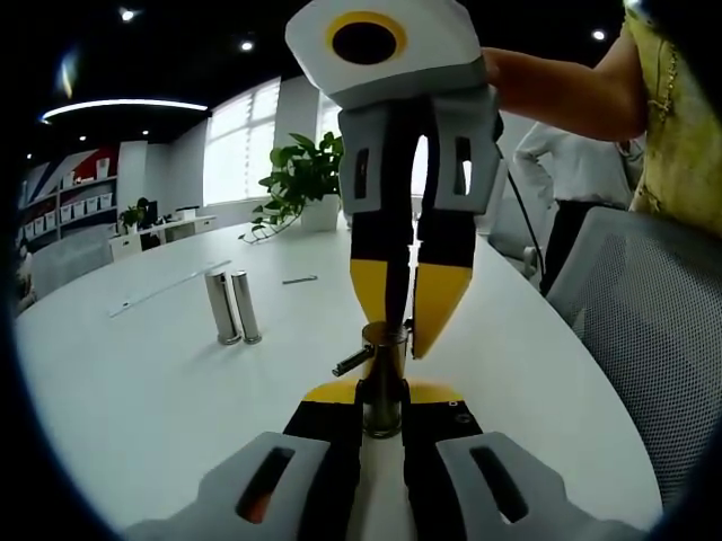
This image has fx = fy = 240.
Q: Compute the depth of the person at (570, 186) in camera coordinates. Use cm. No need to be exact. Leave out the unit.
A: 54
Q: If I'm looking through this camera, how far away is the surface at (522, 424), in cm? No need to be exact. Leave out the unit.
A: 10
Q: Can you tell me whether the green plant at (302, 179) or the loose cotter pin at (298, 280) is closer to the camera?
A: loose cotter pin
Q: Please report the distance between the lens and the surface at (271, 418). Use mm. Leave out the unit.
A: 111
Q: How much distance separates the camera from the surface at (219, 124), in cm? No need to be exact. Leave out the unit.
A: 267
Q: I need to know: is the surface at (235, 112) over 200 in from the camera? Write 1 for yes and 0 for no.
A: 0
